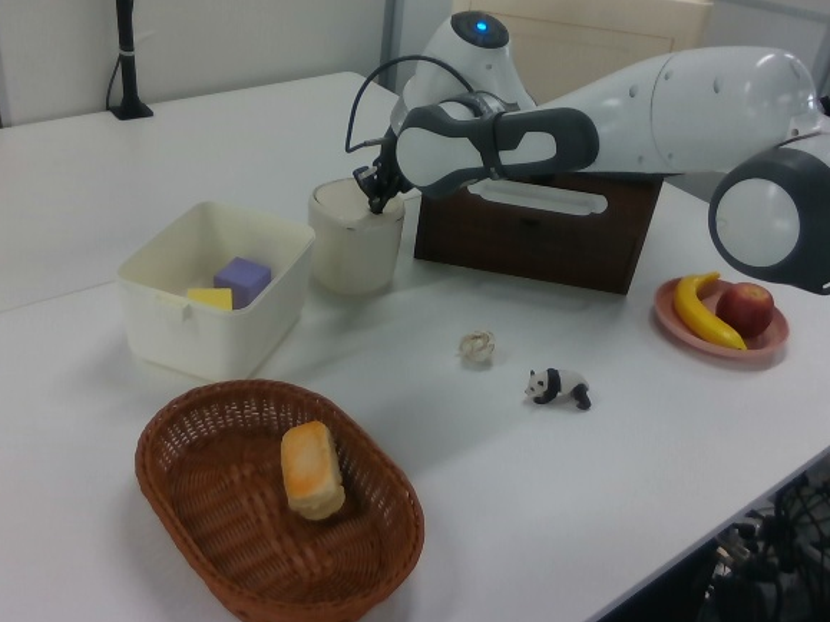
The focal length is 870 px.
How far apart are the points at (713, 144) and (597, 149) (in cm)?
10.7
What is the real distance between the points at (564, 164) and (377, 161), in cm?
38.1
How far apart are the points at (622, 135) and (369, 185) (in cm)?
44.5
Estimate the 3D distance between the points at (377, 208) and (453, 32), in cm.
34.4
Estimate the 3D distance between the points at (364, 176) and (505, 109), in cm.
25.8
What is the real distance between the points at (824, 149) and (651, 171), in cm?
16.8
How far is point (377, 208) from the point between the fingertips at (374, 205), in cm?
1.8
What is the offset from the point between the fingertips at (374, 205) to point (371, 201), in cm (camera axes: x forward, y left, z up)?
-2.3, 0.4, 0.4
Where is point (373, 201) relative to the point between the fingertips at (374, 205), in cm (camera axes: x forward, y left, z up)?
-2.7, 0.2, 0.4
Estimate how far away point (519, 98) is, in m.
0.979
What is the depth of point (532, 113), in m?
0.839
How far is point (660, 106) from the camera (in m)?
0.760
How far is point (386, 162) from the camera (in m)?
1.144
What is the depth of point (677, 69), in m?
0.757
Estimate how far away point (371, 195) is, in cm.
120.3
